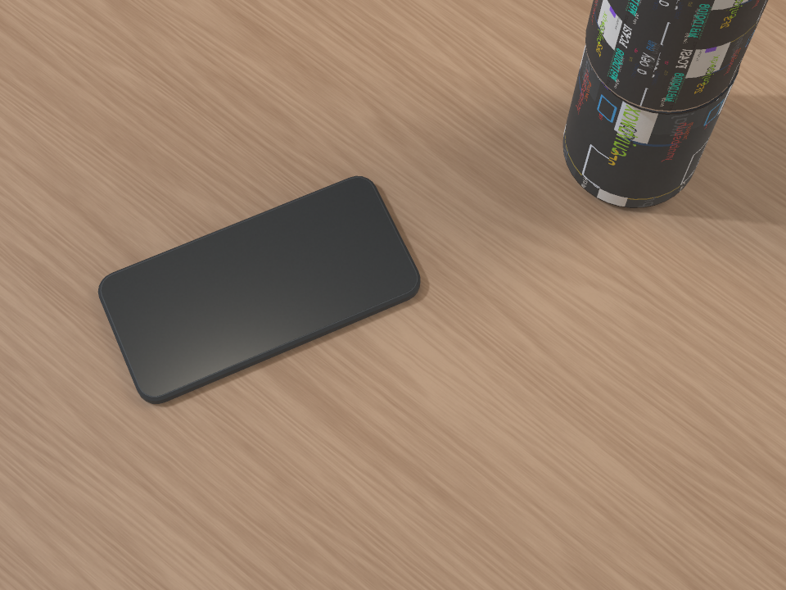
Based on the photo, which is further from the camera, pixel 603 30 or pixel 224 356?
pixel 224 356

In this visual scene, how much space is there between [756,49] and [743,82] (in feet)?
0.08

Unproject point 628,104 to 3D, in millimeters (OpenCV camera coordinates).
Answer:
(111, -90, 676)

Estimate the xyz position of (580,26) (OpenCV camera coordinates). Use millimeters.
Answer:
(107, -153, 815)

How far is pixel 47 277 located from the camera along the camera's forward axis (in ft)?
2.47

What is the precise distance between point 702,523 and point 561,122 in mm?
233

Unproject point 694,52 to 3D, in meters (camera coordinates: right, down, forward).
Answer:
(0.130, -0.105, 0.617)

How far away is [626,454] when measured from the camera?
719 mm

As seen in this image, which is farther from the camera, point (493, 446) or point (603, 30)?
point (493, 446)

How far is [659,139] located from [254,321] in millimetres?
224

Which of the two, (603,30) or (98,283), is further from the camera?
(98,283)

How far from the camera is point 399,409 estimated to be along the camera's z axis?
727 mm

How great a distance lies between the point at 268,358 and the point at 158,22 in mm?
215

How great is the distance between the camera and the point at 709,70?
2.078ft

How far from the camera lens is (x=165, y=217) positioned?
0.77 metres

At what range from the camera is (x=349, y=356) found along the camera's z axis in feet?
2.42

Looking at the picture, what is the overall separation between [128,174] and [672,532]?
34.3cm

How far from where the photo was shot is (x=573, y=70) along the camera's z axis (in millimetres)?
804

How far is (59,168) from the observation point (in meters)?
0.78

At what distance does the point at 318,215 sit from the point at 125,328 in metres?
0.12

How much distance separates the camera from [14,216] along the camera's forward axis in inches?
30.17
